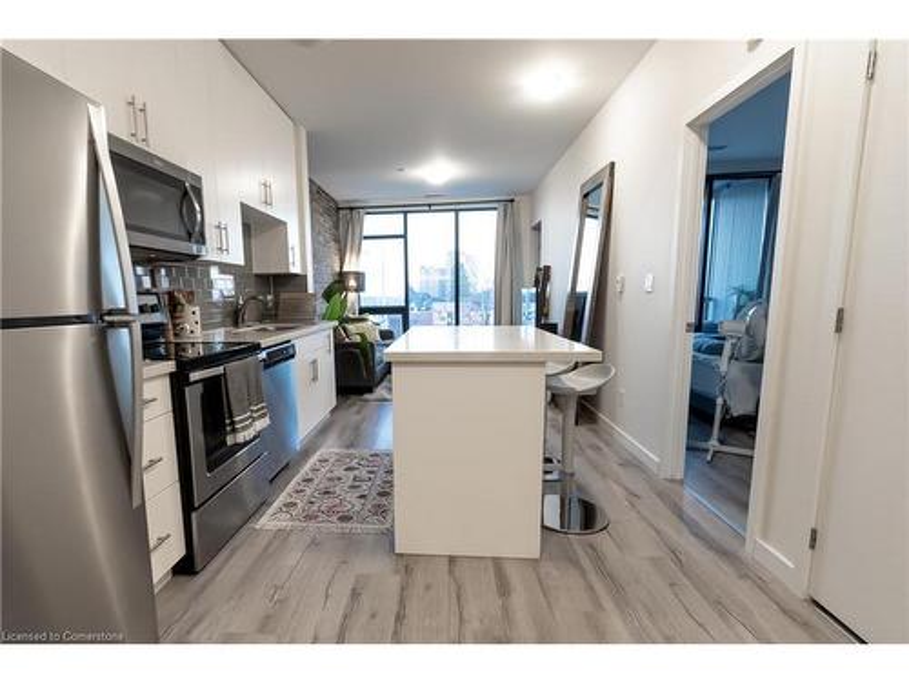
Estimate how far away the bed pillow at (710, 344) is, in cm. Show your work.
Edge pixels: (692, 341), (723, 347)
True span ≈ 30.8 cm
Span in the image = √((723 - 692)² + (347 - 341)²) = 32 px
Focal length ≈ 400 px
Distance = focal length × true span / span in the image = 400 × 30.8 / 32 = 385.0 cm
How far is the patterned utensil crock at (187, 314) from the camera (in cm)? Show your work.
Edge pixels: (185, 290), (185, 339)
True span ≈ 25.7 cm
Span in the image = 339 - 290 = 49 px
Distance = focal length × true span / span in the image = 400 × 25.7 / 49 = 209.8 cm
